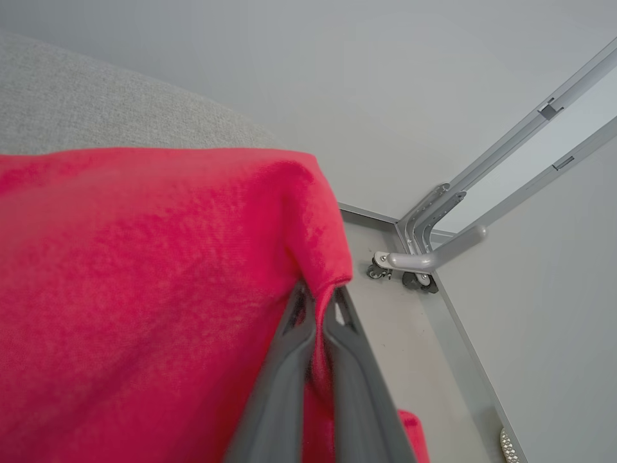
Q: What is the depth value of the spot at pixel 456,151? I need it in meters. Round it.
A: 0.74
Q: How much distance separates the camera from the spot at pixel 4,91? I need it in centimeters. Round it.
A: 18
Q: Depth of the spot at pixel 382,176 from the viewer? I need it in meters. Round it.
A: 0.77
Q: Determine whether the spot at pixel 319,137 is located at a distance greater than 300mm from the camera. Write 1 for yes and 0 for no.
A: 1
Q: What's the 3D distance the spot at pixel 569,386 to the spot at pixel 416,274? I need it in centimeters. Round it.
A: 38
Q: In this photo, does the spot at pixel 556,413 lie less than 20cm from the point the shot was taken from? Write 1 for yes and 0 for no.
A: 0
